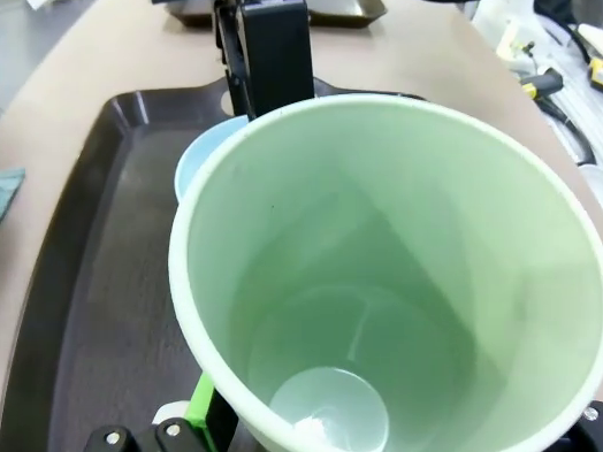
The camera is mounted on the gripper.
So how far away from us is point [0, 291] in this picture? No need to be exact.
Around 23 cm.
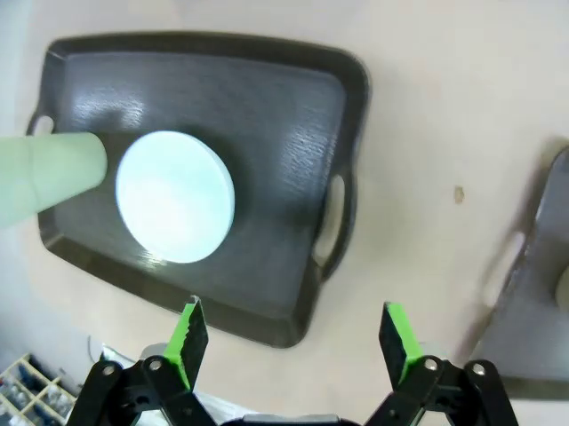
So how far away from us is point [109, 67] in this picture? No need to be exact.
Around 30 cm.
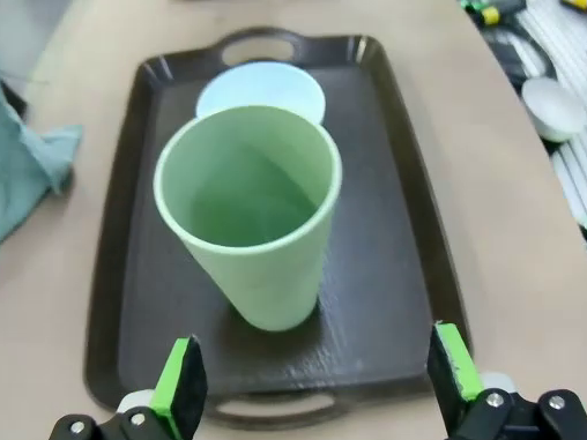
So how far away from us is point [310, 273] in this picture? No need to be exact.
Around 22 cm.
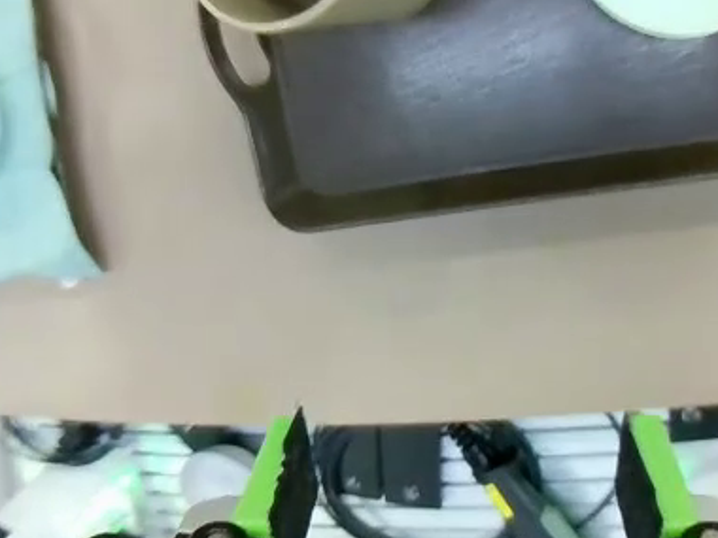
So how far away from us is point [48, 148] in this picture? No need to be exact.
Around 51 cm.
